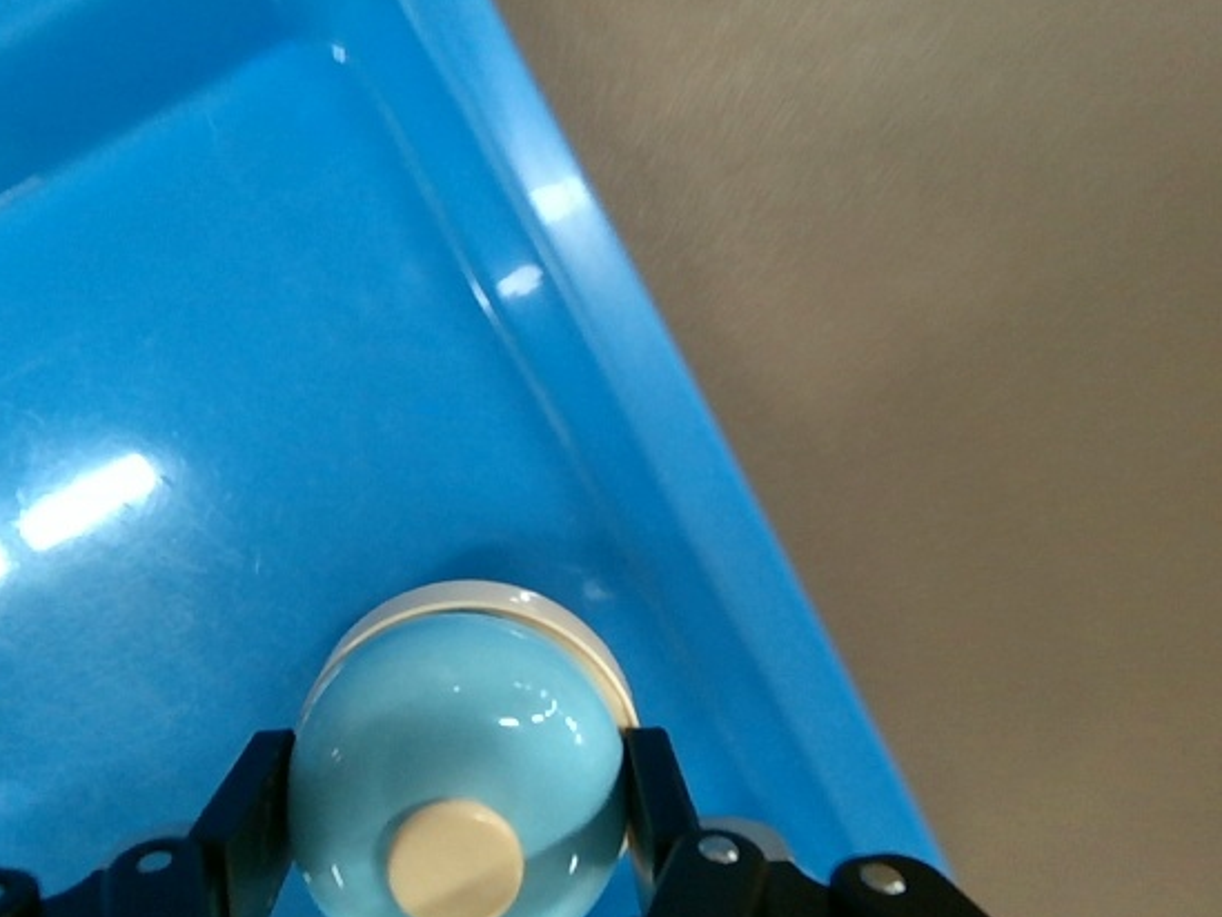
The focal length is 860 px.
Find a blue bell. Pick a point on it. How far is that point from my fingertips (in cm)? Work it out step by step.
Where the fingertips would meet: pixel (458, 766), depth ≈ 16.4 cm
Blue bell: pixel (448, 813), depth ≈ 12.3 cm
Ahead = object depth − fingertip depth = 12.3 − 16.4 = -4.1 cm
Right of the fingertips ≈ 0.1 cm
Down from the fingertips ≈ -0.8 cm
Distance = √(ahead² + right² + down²) = √((-4.1)² + 0.1² + (-0.8)²) = 4.2 cm
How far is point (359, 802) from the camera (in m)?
0.128
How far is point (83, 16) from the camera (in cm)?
14.5
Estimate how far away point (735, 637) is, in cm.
16.1
